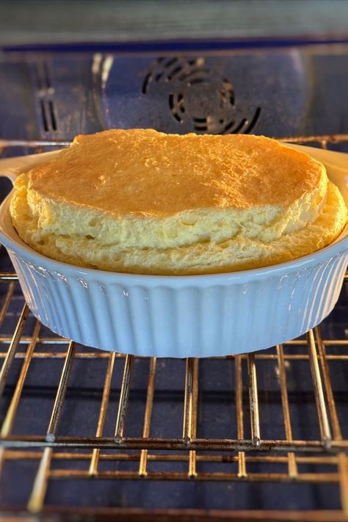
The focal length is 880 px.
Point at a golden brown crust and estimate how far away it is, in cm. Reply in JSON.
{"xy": [175, 173], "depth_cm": 66.0}
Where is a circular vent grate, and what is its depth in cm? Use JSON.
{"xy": [199, 95], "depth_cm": 84.0}
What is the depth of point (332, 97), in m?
0.854
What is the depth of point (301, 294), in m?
0.638
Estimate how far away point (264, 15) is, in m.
0.979
